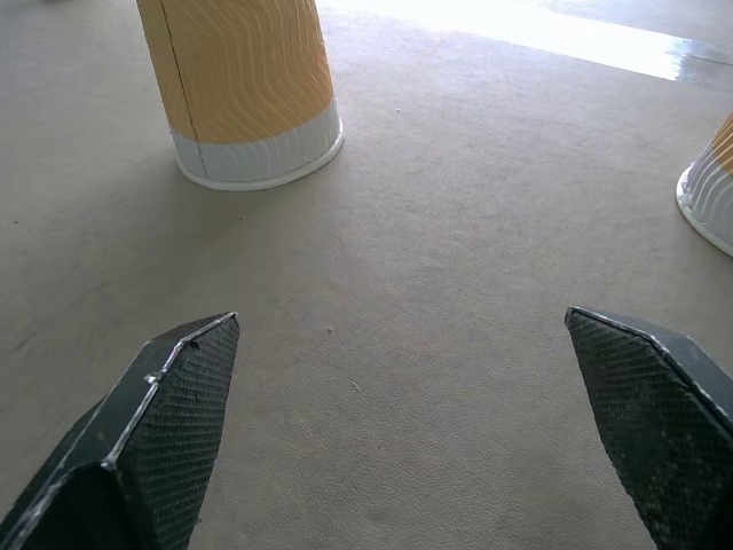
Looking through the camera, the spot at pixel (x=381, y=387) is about 13 cm away.
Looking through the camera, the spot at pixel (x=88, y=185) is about 21 cm away.
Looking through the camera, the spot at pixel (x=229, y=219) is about 19 cm away.
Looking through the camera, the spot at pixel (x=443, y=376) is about 14 cm away.
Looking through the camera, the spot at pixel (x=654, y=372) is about 7 cm away.
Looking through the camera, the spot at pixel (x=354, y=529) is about 11 cm away.
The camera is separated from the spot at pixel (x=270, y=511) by 11 cm.
